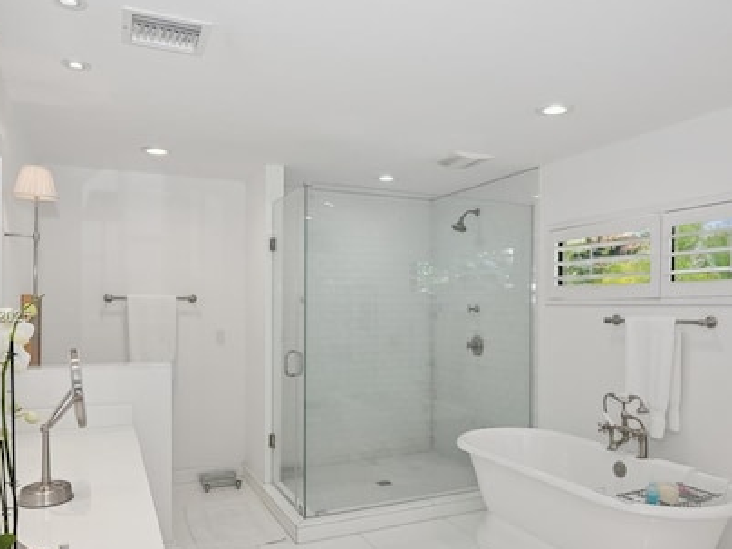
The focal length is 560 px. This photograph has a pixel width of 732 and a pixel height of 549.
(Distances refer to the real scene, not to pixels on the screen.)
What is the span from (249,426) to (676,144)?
11.5 ft

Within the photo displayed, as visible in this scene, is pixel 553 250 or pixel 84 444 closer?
pixel 84 444

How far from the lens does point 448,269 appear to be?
13.8 feet

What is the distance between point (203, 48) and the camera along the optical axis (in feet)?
7.31

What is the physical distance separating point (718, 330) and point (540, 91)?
4.80 feet

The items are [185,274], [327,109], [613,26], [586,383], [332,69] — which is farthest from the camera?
[185,274]

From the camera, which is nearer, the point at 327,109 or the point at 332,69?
the point at 332,69

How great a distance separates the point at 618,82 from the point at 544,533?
2.13m

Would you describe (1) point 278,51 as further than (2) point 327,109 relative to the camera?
No

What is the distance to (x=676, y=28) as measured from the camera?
203 centimetres

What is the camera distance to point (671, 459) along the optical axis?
9.57ft

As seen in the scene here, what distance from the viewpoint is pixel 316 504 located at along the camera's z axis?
3420mm

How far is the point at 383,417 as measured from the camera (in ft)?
13.2

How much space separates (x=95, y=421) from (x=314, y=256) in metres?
1.61

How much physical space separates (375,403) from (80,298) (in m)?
2.27

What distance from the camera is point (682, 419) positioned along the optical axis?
2.87m

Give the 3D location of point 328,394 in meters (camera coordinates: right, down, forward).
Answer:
(-0.25, 0.81, 3.73)

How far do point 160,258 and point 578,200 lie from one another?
3.03m

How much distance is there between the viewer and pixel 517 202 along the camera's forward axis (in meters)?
4.06

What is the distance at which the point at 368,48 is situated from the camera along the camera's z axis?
222cm

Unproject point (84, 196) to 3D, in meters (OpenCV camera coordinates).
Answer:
(-2.03, -0.55, 4.16)

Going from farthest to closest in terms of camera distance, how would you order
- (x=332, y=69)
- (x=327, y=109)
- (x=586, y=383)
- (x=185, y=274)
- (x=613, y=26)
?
(x=185, y=274), (x=586, y=383), (x=327, y=109), (x=332, y=69), (x=613, y=26)

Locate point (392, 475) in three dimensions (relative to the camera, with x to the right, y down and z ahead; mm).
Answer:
(187, 1430, 3882)
